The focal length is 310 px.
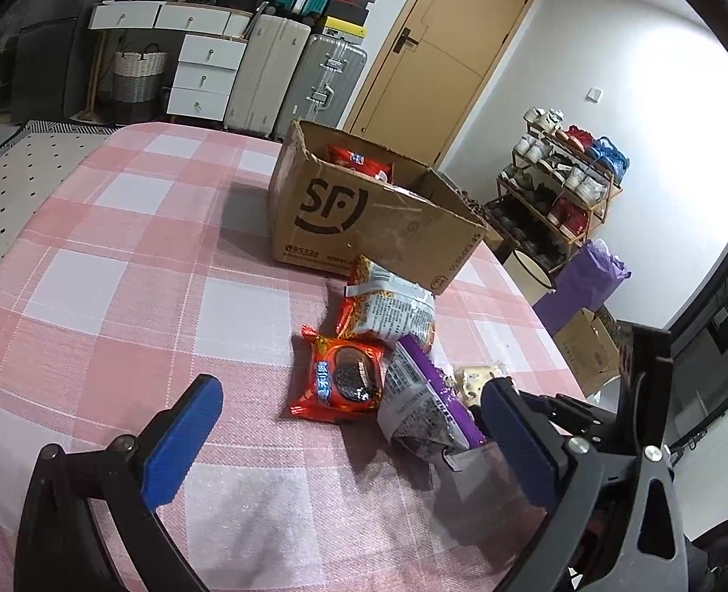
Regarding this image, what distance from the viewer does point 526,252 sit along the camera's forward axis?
156.3 cm

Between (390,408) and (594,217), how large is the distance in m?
1.80

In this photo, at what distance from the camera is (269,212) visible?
0.33 metres

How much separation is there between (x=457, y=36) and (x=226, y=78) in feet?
5.92

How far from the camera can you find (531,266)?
1.27 meters

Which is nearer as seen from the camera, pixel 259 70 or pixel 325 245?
pixel 325 245

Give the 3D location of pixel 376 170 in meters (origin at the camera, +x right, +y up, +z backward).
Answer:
(0.016, 0.152, -0.355)

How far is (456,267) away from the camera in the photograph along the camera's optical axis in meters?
0.33

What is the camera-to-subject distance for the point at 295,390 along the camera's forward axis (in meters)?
0.21

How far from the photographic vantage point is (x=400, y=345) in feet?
0.66

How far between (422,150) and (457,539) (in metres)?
2.79

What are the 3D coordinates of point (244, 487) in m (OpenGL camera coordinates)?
(-0.067, -0.110, -0.144)

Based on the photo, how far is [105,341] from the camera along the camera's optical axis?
0.511 feet

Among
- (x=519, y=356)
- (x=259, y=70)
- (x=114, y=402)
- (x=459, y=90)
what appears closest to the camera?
(x=114, y=402)

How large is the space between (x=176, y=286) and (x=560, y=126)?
2023 mm

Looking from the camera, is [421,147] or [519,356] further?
[421,147]

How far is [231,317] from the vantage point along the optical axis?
222mm

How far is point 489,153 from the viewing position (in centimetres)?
221.1

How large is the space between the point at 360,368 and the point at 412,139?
8.615 ft

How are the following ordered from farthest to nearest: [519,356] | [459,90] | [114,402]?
[459,90] → [519,356] → [114,402]

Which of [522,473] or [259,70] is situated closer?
[522,473]

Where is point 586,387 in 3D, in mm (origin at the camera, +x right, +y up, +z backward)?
(984, -406, -1072)

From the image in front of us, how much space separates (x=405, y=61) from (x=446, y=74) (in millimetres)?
378
